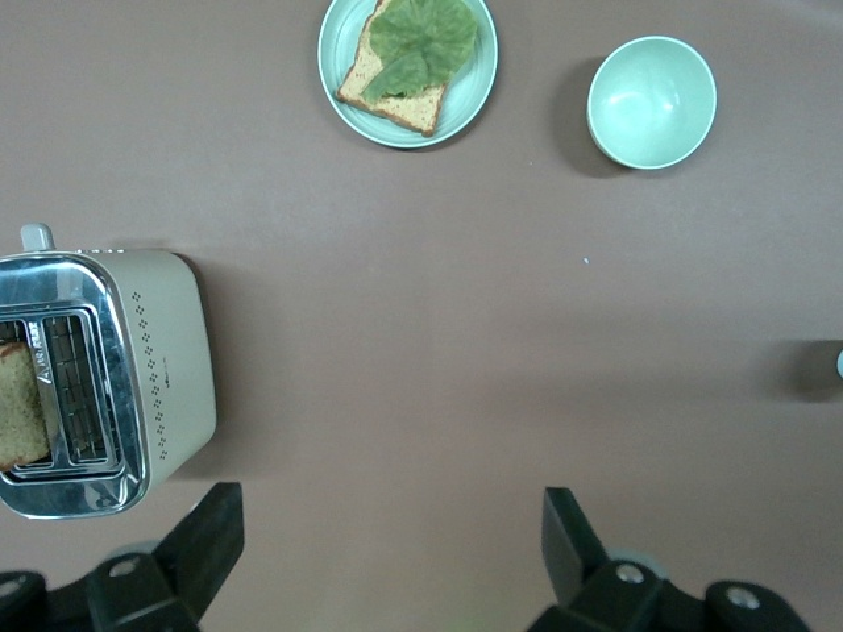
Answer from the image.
The remaining forward travel before the fingers are even with the toaster @ (109, 321) is 296mm.
Aligning the TCP with the toaster @ (109, 321) requires a shift to the left.
